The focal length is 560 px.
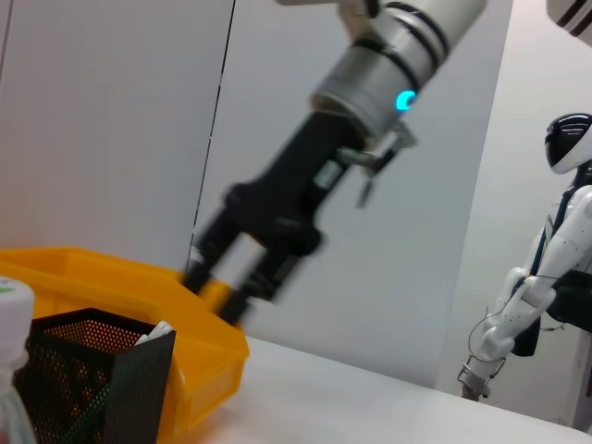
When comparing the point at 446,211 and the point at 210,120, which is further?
the point at 210,120

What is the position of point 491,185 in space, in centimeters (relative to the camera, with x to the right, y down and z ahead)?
(86.4, -16.8, 243.0)

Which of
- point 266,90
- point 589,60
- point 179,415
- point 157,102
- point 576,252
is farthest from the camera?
point 589,60

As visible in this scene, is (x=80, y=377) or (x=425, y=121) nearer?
(x=80, y=377)

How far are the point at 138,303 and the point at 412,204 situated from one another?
474mm

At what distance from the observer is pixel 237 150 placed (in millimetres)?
869

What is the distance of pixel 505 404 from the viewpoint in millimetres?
2431

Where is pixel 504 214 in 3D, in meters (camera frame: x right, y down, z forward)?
(0.912, -0.045, 2.411)

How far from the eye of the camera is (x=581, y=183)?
1.938 m

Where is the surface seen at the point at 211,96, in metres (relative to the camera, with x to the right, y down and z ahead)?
(-0.120, -0.196, 0.866)

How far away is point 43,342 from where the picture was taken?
32.8cm

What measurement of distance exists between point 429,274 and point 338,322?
14.7 cm

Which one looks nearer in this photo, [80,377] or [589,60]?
[80,377]

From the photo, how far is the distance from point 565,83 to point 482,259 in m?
0.798

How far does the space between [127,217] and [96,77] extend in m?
0.183

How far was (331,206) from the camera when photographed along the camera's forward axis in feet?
2.687

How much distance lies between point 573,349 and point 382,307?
1900mm

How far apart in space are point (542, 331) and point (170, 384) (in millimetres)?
2323

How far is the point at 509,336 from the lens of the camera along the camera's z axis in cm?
182.6

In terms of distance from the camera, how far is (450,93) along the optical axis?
77.4 cm

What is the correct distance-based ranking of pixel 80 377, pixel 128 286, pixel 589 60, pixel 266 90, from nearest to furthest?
pixel 80 377
pixel 128 286
pixel 266 90
pixel 589 60

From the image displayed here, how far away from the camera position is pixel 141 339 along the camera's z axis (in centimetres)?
39.1

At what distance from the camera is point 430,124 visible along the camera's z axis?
781mm
